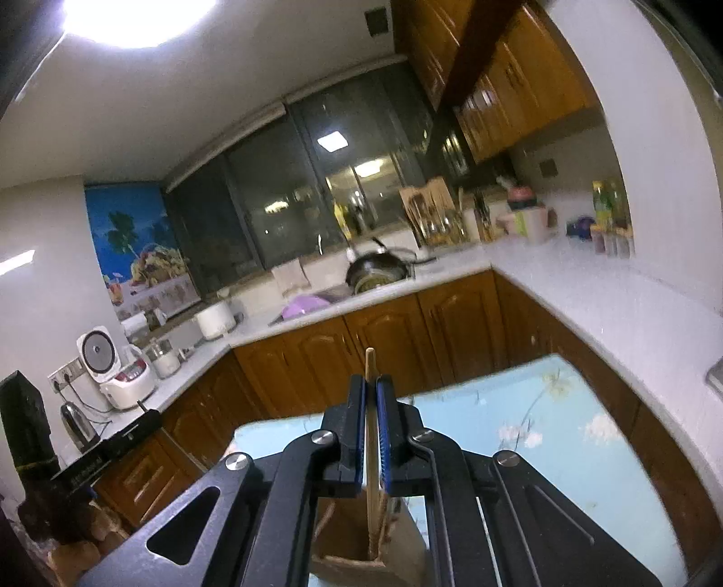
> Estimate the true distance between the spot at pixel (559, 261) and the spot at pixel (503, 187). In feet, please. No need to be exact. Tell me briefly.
Close to 3 feet.
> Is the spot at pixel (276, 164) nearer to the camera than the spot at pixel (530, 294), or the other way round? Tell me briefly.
Closer: the spot at pixel (530, 294)
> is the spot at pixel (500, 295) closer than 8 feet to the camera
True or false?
true
